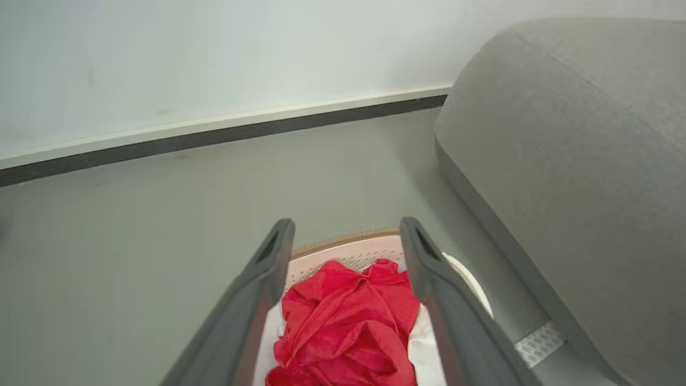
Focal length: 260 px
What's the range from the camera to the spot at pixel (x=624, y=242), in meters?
That's 0.291 m.
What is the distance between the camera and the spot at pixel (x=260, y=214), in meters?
The spot at pixel (x=260, y=214) sits about 0.537 m away.
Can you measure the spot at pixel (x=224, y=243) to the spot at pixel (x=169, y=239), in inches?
They're about 4.1 in apart.
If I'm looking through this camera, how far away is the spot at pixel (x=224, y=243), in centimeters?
Somewhere near 49.4 cm.
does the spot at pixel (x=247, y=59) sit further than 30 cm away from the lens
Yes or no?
Yes
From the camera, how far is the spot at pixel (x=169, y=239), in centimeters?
It's 48.7 cm away.
